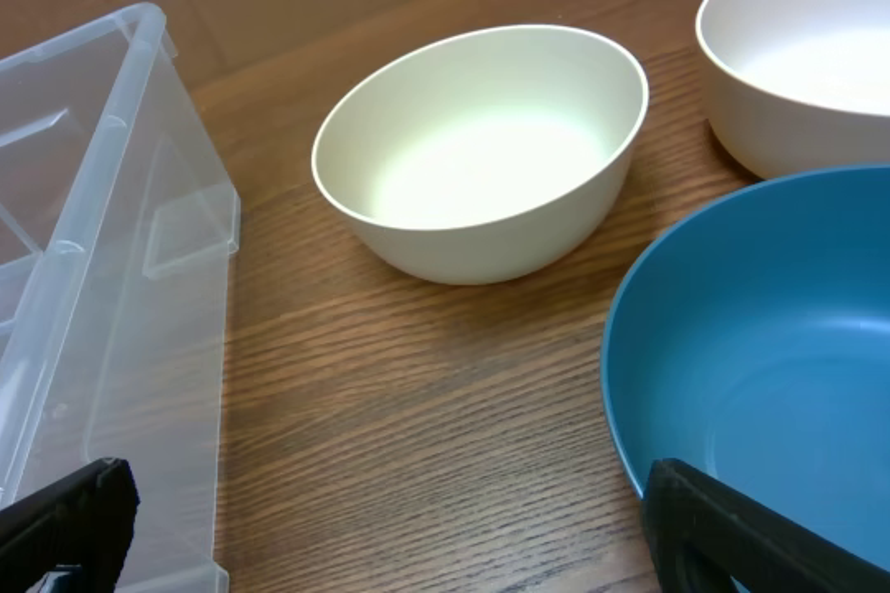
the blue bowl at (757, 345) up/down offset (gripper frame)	Down 1.4 inches
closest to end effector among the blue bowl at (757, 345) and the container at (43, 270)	The container
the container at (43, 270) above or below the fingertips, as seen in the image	Above
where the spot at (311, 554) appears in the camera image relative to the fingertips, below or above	Below
